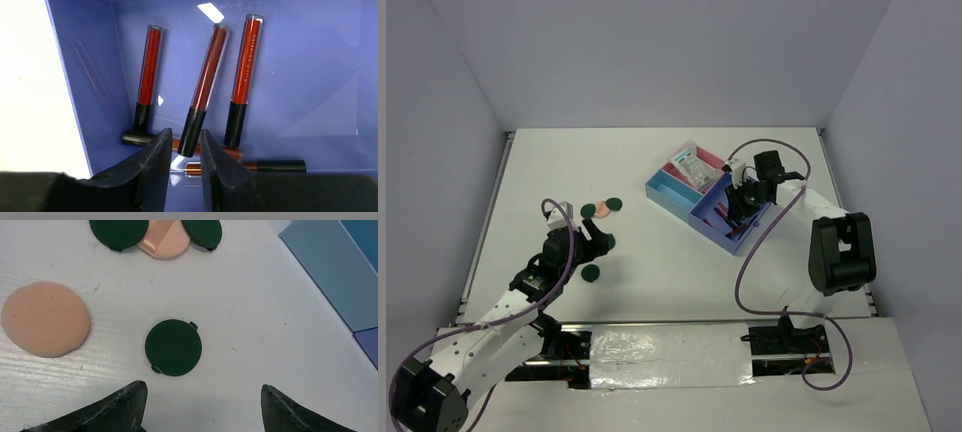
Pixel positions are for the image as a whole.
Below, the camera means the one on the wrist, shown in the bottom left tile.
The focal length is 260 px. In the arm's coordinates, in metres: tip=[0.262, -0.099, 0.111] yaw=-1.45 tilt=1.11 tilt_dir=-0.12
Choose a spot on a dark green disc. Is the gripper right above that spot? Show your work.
Dark green disc: at (173, 346)
Going straight down, the gripper lands at: (158, 394)
Offset right in the picture: about 0.009 m
Offset up in the picture: about 0.044 m
Picture right, in the arm's axes = (cos(yaw), sin(yaw)) = (cos(-1.45), sin(-1.45)) = (0.121, -0.993)
Picture up, in the arm's axes = (-sin(yaw), cos(yaw)) = (0.993, 0.121)
Move = offset right * picture right + offset up * picture up = 0.009 * (0.121, -0.993) + 0.044 * (0.993, 0.121) = (0.045, -0.004) m
Goal = tip + move = (0.262, -0.099) + (0.045, -0.004) = (0.307, -0.103) m
Length of the move = sqrt(0.045^2 + (-0.004)^2) = 0.045 m
Lined up (within 0.02 m)? 0.045 >= 0.02, so no
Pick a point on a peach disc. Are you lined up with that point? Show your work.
Peach disc: at (45, 318)
Going straight down, the gripper lands at: (158, 394)
Offset right in the picture: about -0.094 m
Offset up in the picture: about 0.055 m
Picture right, in the arm's axes = (cos(yaw), sin(yaw)) = (cos(-1.45), sin(-1.45)) = (0.121, -0.993)
Picture up, in the arm's axes = (-sin(yaw), cos(yaw)) = (0.993, 0.121)
Move = offset right * picture right + offset up * picture up = -0.094 * (0.121, -0.993) + 0.055 * (0.993, 0.121) = (0.043, 0.100) m
Goal = tip + move = (0.262, -0.099) + (0.043, 0.100) = (0.305, 0.001) m
Length of the move = sqrt(0.043^2 + 0.100^2) = 0.109 m
Lined up (within 0.02 m)? 0.109 >= 0.02, so no
